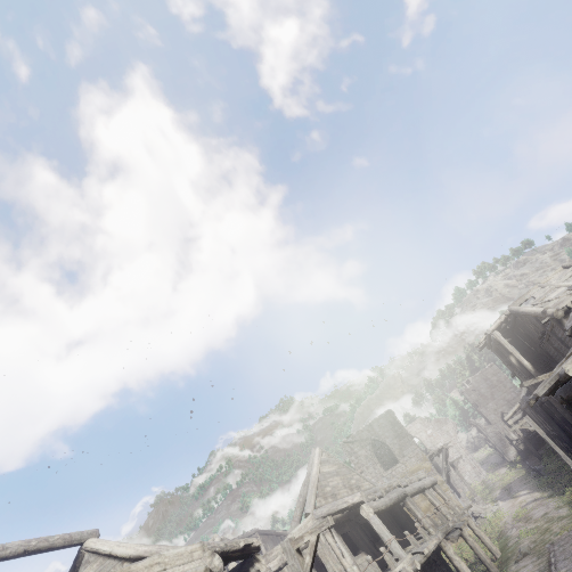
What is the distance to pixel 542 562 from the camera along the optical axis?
15066mm

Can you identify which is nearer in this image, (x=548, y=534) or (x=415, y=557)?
(x=415, y=557)

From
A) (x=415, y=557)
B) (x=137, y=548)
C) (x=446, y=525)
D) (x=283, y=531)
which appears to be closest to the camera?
(x=137, y=548)

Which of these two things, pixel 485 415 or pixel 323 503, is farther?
pixel 485 415

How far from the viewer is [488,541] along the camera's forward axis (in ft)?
68.2

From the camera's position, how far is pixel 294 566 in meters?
8.58

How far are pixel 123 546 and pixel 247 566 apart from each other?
3942 mm

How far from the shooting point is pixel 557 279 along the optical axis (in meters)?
26.2

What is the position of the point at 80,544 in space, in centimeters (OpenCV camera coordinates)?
(-699, 878, 1168)

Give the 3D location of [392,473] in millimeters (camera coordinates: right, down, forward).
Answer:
(9464, 16997, 32503)

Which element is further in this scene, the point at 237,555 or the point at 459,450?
the point at 459,450

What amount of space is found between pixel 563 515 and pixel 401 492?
9.89 meters

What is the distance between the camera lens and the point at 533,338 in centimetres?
2835

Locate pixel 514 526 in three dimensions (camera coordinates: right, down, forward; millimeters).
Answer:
(14693, 15704, 23600)

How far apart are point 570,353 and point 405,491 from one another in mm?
10324

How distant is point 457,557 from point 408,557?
501cm

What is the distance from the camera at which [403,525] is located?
2063 centimetres

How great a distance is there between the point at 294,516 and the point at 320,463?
2.98m

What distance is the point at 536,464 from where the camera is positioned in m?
39.3

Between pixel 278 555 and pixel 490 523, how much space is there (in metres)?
20.3

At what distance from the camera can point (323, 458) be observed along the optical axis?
2004cm

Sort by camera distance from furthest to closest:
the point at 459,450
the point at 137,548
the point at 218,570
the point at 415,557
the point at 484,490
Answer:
the point at 459,450 → the point at 484,490 → the point at 415,557 → the point at 137,548 → the point at 218,570

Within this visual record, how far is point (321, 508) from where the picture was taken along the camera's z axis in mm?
15379
